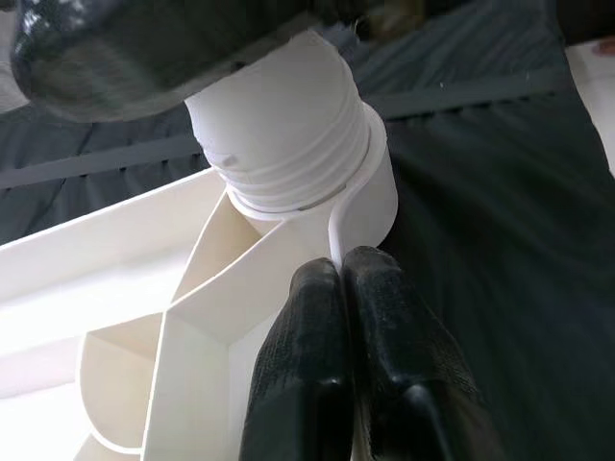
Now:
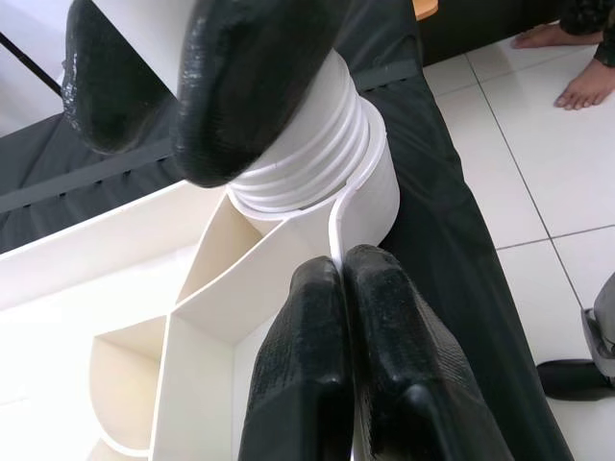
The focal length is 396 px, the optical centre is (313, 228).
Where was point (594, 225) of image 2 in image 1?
out of view
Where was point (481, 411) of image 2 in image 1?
on the gripper
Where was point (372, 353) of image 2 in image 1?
on the gripper
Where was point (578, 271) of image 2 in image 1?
out of view
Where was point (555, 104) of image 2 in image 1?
out of view
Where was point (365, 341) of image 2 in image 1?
on the gripper
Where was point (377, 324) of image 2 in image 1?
on the gripper
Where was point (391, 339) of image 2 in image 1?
on the gripper
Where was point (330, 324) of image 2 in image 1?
on the gripper
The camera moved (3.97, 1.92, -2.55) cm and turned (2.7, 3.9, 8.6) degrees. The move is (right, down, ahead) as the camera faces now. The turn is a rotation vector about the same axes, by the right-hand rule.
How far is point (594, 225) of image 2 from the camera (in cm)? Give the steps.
Match in image 1: out of view, so can't triangulate
Depth ≈ 83.1 cm
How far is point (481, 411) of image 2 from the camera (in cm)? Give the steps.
Match in image 1: it moves with the camera, so can't triangulate
Depth ≈ 5.7 cm
